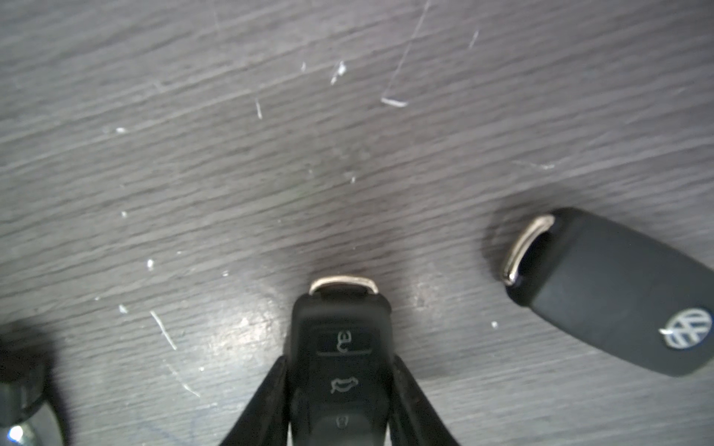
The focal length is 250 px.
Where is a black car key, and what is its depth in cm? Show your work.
Position in the image: (340, 356)
Edges: (288, 360), (392, 360)
Span in pixels = 392 - 288 = 104 px
Actual span ≈ 3.2 cm
Depth = focal length * actual span / span in pixels = 250 * 3.2 / 104 = 7.7 cm
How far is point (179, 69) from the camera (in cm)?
7.3
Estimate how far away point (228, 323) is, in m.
0.093
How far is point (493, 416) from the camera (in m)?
0.100
